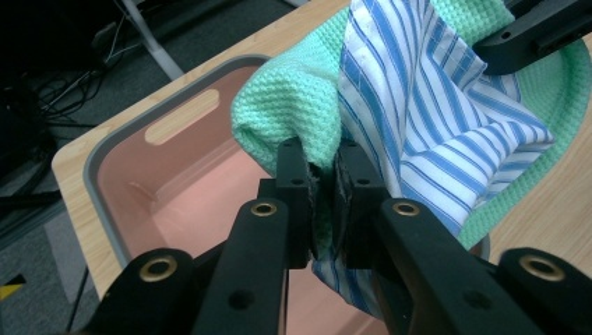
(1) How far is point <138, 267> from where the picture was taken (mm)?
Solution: 61
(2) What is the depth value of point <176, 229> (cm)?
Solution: 30.3
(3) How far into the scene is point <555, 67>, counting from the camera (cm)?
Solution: 14.7
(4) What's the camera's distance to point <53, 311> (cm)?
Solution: 99.5
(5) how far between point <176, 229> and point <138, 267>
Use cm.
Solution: 26.1
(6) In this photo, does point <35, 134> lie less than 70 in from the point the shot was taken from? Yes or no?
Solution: yes
